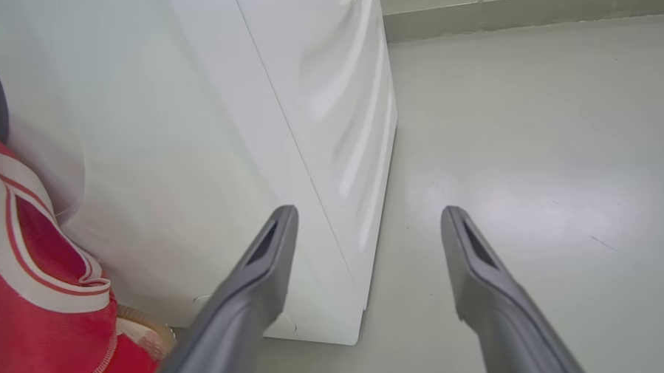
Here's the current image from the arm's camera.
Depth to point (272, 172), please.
0.219 m
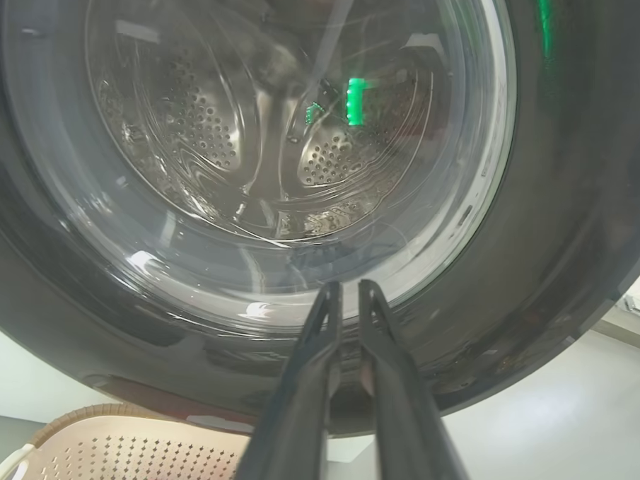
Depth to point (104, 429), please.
0.361 m
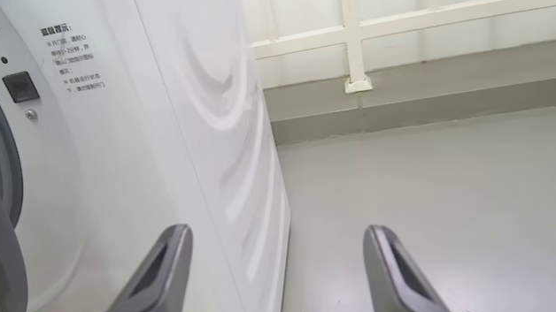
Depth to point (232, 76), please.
0.554 m
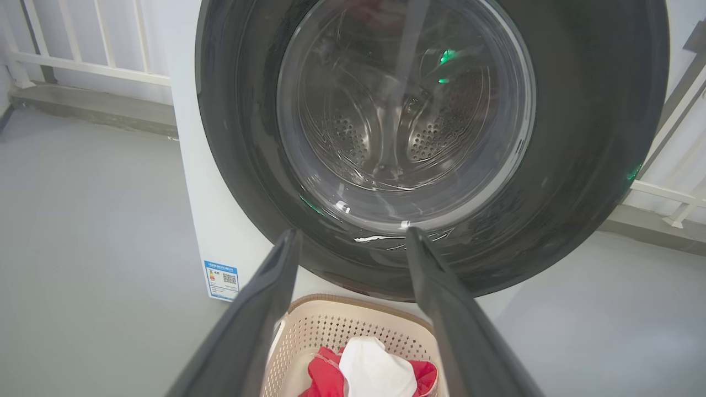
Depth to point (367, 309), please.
0.479 m
